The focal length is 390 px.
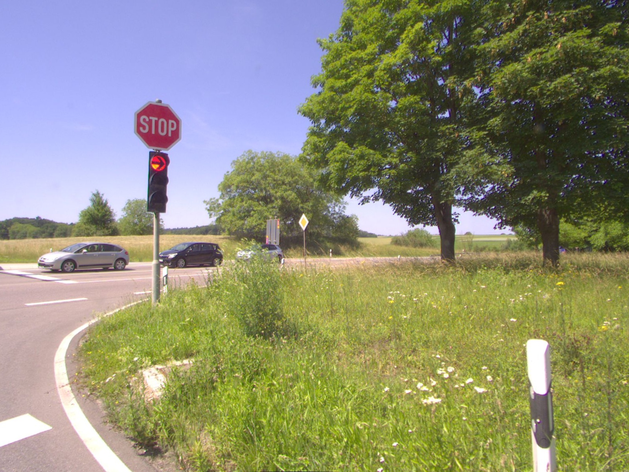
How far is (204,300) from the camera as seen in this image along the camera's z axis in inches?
294

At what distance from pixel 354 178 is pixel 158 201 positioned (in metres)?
9.60

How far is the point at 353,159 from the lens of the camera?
1358 cm

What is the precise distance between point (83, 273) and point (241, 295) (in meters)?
16.0

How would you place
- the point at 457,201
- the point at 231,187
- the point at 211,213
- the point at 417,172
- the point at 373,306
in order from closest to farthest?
the point at 373,306
the point at 457,201
the point at 417,172
the point at 211,213
the point at 231,187

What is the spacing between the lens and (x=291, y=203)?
50732 millimetres

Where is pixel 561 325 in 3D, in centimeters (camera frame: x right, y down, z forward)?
(363, 127, 588)

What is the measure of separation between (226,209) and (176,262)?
28.3 metres

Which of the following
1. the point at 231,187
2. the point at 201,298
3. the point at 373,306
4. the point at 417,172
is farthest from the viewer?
the point at 231,187

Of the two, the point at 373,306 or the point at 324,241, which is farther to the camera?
the point at 324,241

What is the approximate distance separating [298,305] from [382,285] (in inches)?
83.1

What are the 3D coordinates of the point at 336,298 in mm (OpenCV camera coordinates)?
(378, 1048, 6772)

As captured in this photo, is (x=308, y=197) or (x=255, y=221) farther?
(x=308, y=197)

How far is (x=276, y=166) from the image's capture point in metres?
52.8

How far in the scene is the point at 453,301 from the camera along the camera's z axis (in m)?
7.45

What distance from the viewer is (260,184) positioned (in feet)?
161

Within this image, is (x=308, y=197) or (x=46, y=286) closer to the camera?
(x=46, y=286)

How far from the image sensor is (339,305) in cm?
692

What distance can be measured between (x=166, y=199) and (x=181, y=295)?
7.07ft

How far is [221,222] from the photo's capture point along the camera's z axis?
50536mm

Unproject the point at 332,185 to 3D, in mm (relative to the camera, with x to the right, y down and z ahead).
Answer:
(688, -1927, 15269)

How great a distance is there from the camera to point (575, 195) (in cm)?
1110

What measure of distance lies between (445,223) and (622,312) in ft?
32.7
